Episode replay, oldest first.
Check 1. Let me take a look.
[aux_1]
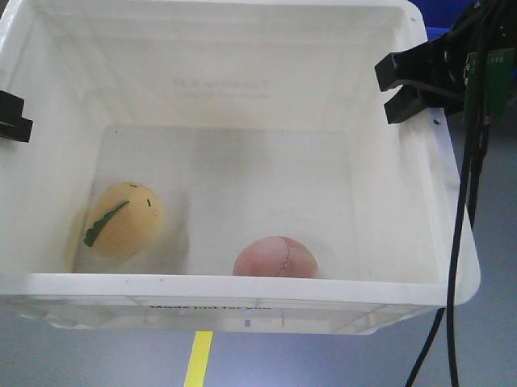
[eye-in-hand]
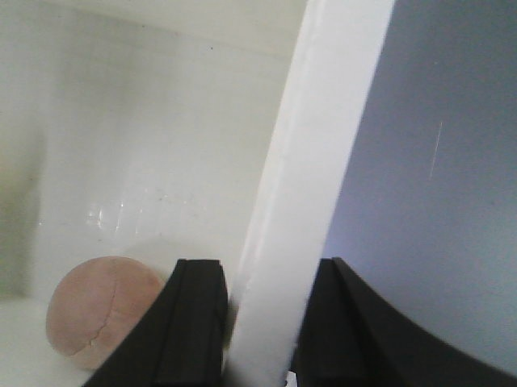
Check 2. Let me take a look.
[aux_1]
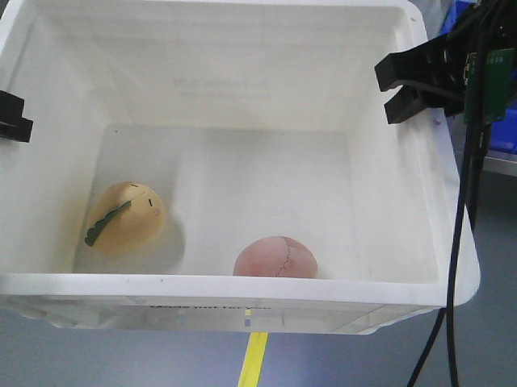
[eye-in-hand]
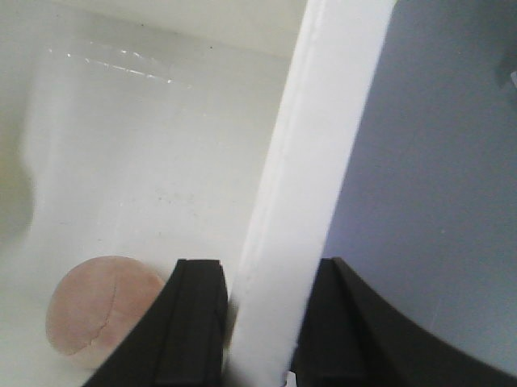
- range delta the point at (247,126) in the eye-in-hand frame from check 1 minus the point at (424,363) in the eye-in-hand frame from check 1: 260 mm
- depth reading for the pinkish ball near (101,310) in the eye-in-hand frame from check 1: 253 mm
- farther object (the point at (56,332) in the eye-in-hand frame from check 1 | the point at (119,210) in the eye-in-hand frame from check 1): the point at (119,210) in the eye-in-hand frame from check 1
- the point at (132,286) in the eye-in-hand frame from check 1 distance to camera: 269 mm
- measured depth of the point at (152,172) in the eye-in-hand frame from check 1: 329 mm
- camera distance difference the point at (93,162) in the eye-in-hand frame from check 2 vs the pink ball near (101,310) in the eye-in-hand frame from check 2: 59 mm
